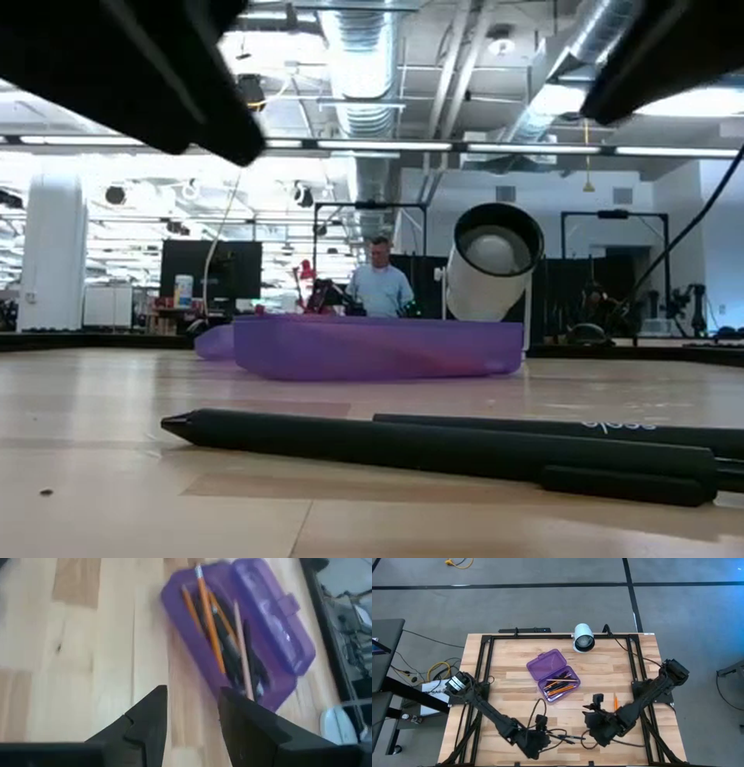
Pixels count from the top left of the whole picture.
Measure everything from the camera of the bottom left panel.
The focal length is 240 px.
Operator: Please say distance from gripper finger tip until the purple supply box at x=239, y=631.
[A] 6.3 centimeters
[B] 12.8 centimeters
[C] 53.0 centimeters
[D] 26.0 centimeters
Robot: D
